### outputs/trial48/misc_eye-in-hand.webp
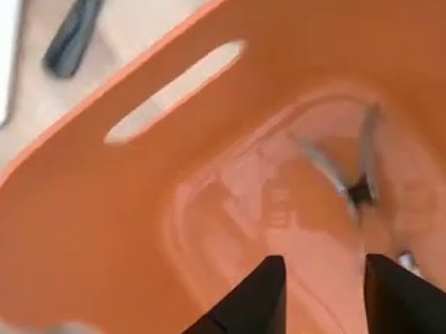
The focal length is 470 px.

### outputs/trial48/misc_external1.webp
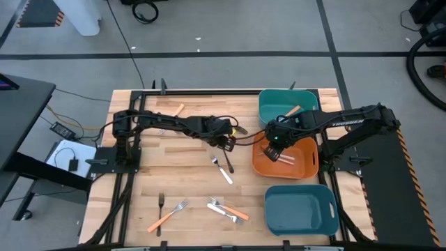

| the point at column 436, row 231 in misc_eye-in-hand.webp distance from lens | 9.2 in |
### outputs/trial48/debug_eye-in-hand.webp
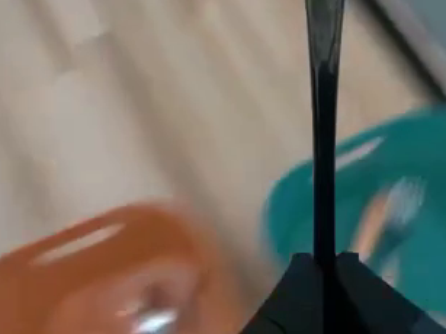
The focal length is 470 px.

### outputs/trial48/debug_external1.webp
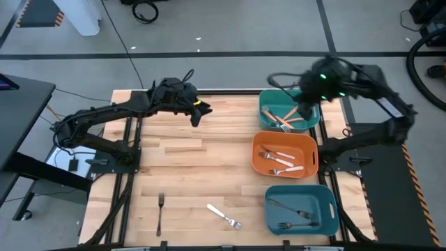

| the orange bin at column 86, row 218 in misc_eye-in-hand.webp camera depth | 8.2 in |
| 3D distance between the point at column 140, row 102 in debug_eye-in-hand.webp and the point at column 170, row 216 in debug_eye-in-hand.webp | 7.8 in |
